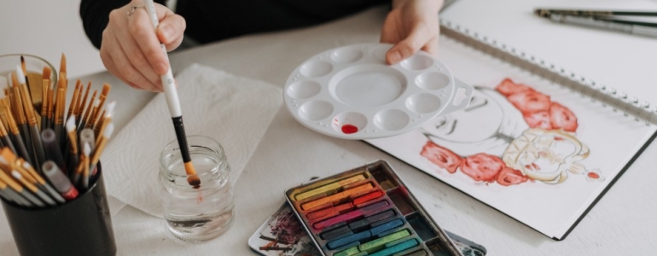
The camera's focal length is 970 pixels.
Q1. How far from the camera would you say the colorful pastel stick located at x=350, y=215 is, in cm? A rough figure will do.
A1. About 84 centimeters

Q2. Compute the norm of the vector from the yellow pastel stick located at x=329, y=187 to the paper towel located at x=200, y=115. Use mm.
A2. About 190 millimeters

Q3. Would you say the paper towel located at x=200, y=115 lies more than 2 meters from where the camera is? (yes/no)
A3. No

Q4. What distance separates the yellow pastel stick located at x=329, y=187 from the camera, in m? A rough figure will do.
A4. About 0.87 meters

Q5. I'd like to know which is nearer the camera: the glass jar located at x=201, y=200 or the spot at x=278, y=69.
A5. The glass jar located at x=201, y=200

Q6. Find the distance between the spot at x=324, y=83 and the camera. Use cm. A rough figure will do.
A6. About 95 centimeters

